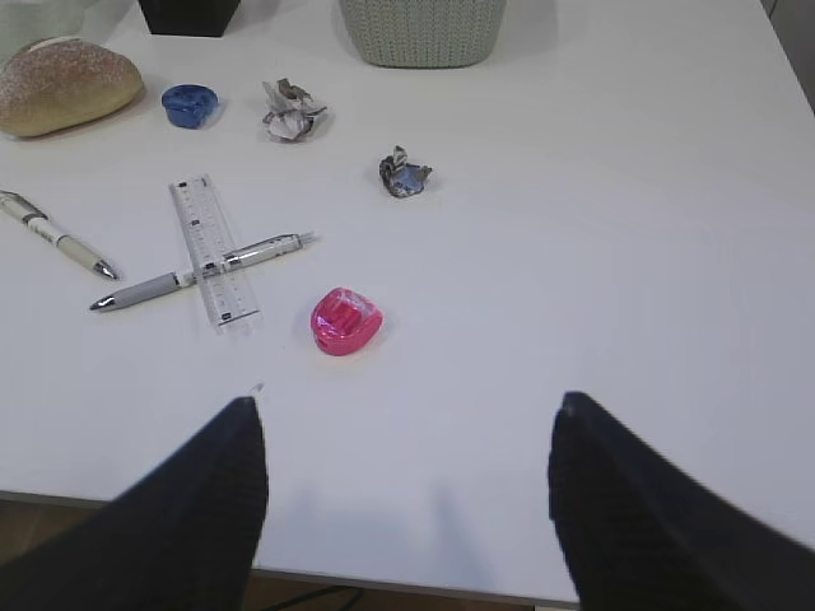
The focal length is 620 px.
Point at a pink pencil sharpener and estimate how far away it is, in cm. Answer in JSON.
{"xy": [347, 318], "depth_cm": 37.6}
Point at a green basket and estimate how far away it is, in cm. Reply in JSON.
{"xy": [395, 32], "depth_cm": 52.3}
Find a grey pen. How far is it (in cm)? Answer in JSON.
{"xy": [15, 204], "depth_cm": 45.5}
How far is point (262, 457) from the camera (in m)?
0.12
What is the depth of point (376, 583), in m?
0.30
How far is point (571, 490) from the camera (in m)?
0.11
